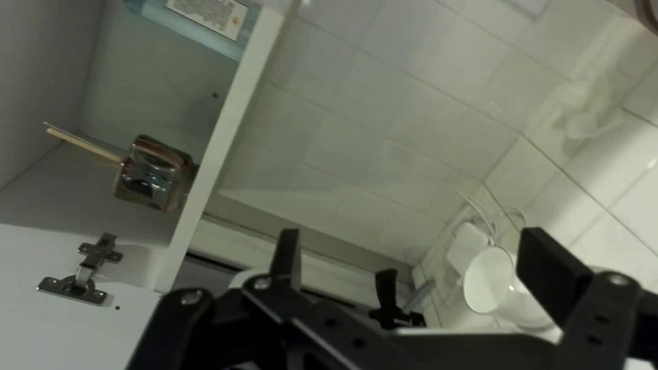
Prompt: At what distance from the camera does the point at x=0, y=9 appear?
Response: Around 43.5 cm.

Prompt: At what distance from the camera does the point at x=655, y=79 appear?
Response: Around 49.2 cm.

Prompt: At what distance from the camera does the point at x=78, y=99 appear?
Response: Around 67.4 cm.

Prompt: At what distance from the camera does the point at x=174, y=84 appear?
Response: Around 69.7 cm.

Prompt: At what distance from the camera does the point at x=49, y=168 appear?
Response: Around 63.4 cm.

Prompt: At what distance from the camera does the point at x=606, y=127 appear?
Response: Around 53.2 cm.

